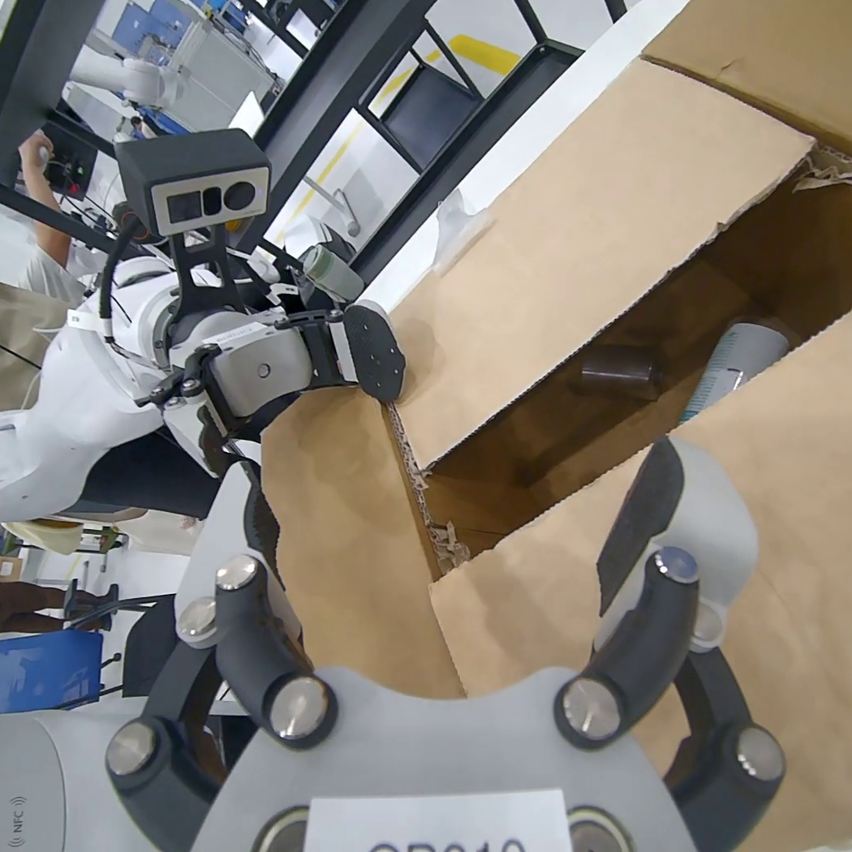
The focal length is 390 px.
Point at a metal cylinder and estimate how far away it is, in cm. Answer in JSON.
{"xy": [621, 371], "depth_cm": 28.6}
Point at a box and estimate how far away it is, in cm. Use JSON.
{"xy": [682, 210], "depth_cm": 15.8}
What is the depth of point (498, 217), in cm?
22.9
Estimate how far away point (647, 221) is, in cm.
16.7
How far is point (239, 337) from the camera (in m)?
0.230
